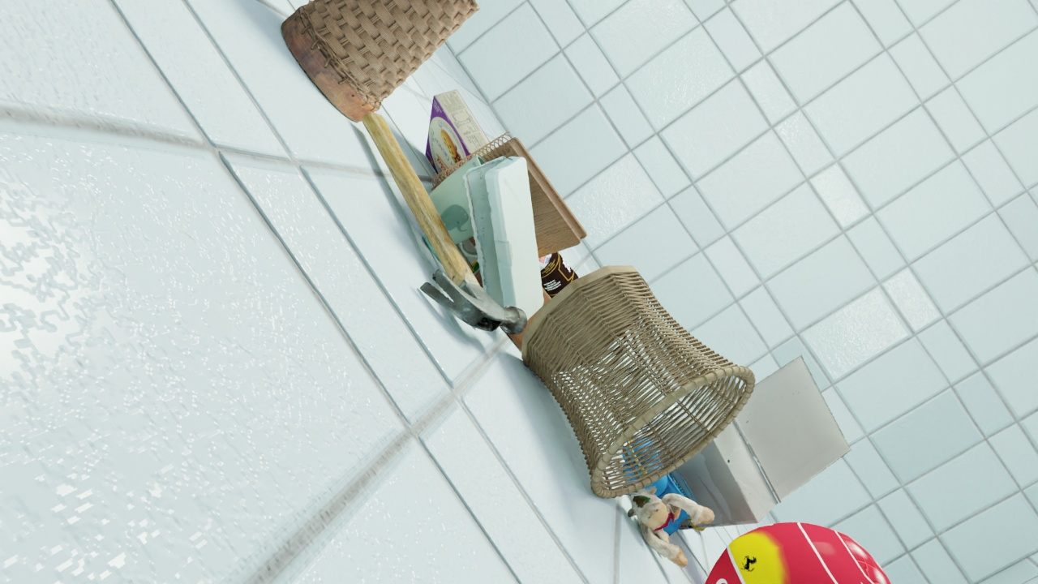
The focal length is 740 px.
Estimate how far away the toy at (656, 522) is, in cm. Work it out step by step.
Edges: (633, 493), (684, 567)
Real span ≈ 11.3 cm
Span in the image = √((684 - 633)² + (567 - 493)²) = 90 px
Distance from the camera = focal length × real span / span in the image = 740 × 11.3 / 90 = 92.9 cm
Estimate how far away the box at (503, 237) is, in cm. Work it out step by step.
Edges: (500, 157), (529, 318)
Real span ≈ 19.4 cm
Span in the image = √((529 - 500)² + (318 - 157)²) = 164 px
Distance from the camera = focal length × real span / span in the image = 740 × 19.4 / 164 = 87.5 cm
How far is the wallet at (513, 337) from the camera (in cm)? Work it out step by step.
Edges: (479, 274), (520, 349)
Real span ≈ 11.1 cm
Span in the image = √((520 - 479)² + (349 - 274)²) = 85 px
Distance from the camera = focal length × real span / span in the image = 740 × 11.1 / 85 = 96.6 cm
